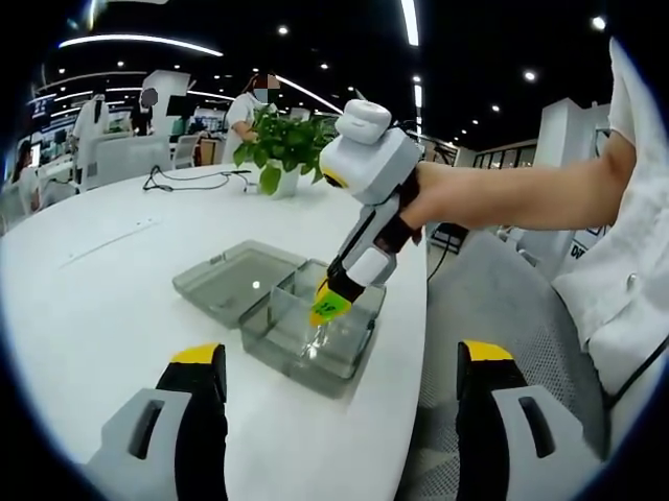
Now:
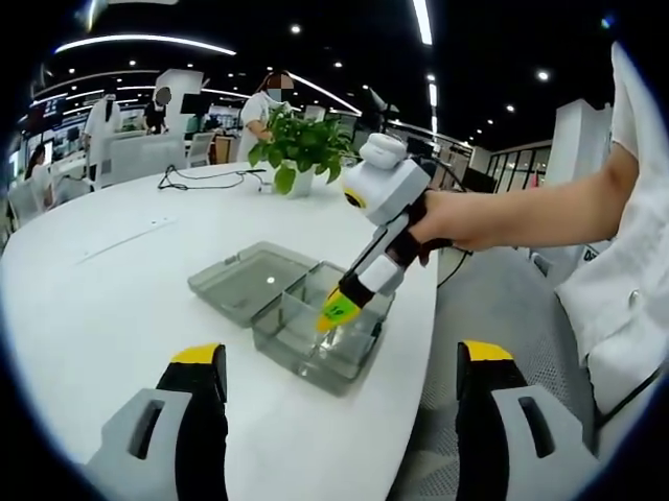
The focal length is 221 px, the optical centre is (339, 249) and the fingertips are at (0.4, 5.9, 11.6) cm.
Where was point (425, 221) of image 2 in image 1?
[419, 203]
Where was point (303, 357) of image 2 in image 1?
[295, 357]
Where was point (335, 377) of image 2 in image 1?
[328, 377]
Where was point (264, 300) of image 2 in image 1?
[252, 299]
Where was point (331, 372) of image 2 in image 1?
[325, 372]
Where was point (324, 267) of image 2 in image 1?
[313, 265]
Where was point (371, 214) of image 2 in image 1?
[356, 195]
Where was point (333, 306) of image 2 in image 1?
[324, 302]
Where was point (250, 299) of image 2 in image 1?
[237, 298]
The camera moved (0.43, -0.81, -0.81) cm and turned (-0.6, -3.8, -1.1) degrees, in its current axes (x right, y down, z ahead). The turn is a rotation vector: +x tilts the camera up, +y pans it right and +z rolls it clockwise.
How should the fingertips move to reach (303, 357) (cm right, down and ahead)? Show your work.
In image 1: (295, 357)
Lens distortion: small
With the camera's turn undone = (295, 357) rotated by (0.6, 3.8, 1.1) degrees = (308, 352)
Parallax in x = 308 − 303 = 5 px, too small to triangulate
Depth ≈ 17.9 cm
Right of the camera ≈ -3.2 cm
Down from the camera ≈ 9.7 cm
Offset = (right, down, depth) − fingertips = (-3.2, 9.7, 17.9) − (0.4, 5.9, 11.6) = (-3.6, 3.8, 6.3) cm
Between the fingers? no
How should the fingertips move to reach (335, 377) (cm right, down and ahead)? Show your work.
In image 1: (328, 377)
Lens distortion: too large to triangulate
Depth ≈ 16.7 cm
Right of the camera ≈ -0.4 cm
Down from the camera ≈ 11.0 cm
Offset = (right, down, depth) − fingertips = (-0.4, 11.0, 16.7) − (0.4, 5.9, 11.6) = (-0.8, 5.1, 5.1) cm
Between the fingers? no
